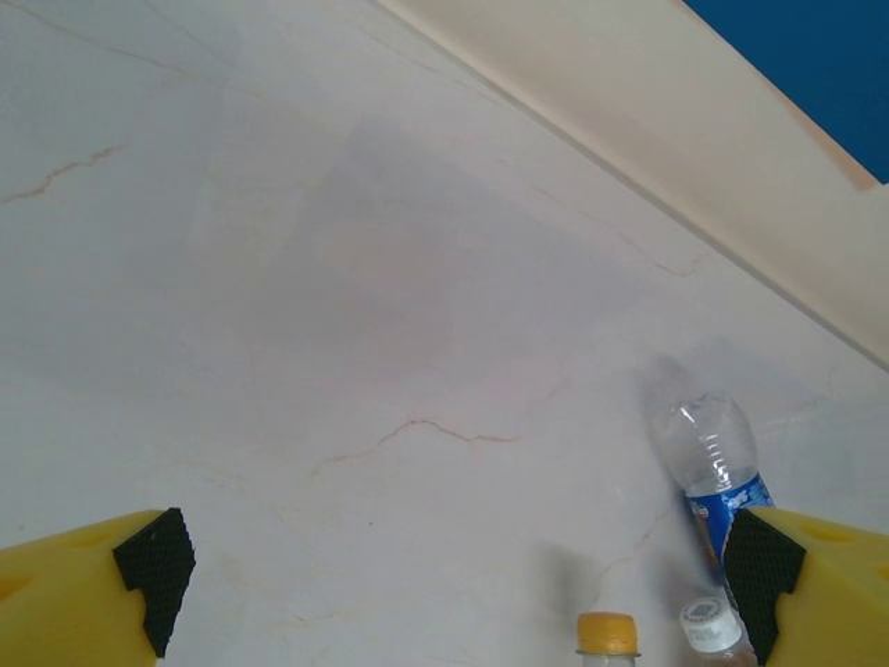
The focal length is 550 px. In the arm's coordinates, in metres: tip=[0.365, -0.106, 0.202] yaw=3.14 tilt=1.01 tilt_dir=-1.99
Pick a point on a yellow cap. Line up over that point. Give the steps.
Yellow cap: pixel (603, 632)
Spot straight below the gripper: (227, 567)
Error right in the picture ≈ 0.176 m
Error up in the picture ≈ -0.031 m
Picture right, in the arm's axes = (cos(yaw), sin(yaw)) = (cos(3.14), sin(3.14)) = (-1.000, 0.002)
Picture up, in the arm's axes = (-sin(yaw), cos(yaw)) = (-0.002, -1.000)
Move = error right * picture right + error up * picture up = 0.176 * (-1.000, 0.002) + (-0.031) * (-0.002, -1.000) = (-0.176, 0.031) m
Goal = tip + move = (0.365, -0.106) + (-0.176, 0.031) = (0.189, -0.075) m
Distance to move = sqrt((-0.176)^2 + 0.031^2) = 0.179 m
Lined up before the move (within 0.02 m)? 0.179 >= 0.02, so no
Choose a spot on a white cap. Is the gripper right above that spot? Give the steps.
White cap: pixel (711, 626)
Spot straight below the gripper: (227, 567)
Error right in the picture ≈ 0.263 m
Error up in the picture ≈ -0.031 m
Picture right, in the arm's axes = (cos(yaw), sin(yaw)) = (cos(3.14), sin(3.14)) = (-1.000, 0.002)
Picture up, in the arm's axes = (-sin(yaw), cos(yaw)) = (-0.002, -1.000)
Move = error right * picture right + error up * picture up = 0.263 * (-1.000, 0.002) + (-0.031) * (-0.002, -1.000) = (-0.263, 0.032) m
Goal = tip + move = (0.365, -0.106) + (-0.263, 0.032) = (0.102, -0.074) m
Distance to move = sqrt((-0.263)^2 + 0.032^2) = 0.265 m
Lined up (within 0.02 m)? 0.265 >= 0.02, so no
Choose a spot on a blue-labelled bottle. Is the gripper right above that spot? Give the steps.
Blue-labelled bottle: pixel (704, 438)
Spot straight below the gripper: (227, 567)
Error right in the picture ≈ 0.281 m
Error up in the picture ≈ 0.079 m
Picture right, in the arm's axes = (cos(yaw), sin(yaw)) = (cos(3.14), sin(3.14)) = (-1.000, 0.002)
Picture up, in the arm's axes = (-sin(yaw), cos(yaw)) = (-0.002, -1.000)
Move = error right * picture right + error up * picture up = 0.281 * (-1.000, 0.002) + 0.079 * (-0.002, -1.000) = (-0.281, -0.078) m
Goal = tip + move = (0.365, -0.106) + (-0.281, -0.078) = (0.084, -0.184) m
Distance to move = sqrt((-0.281)^2 + (-0.078)^2) = 0.292 m
Lined up (within 0.02 m)? 0.292 >= 0.02, so no
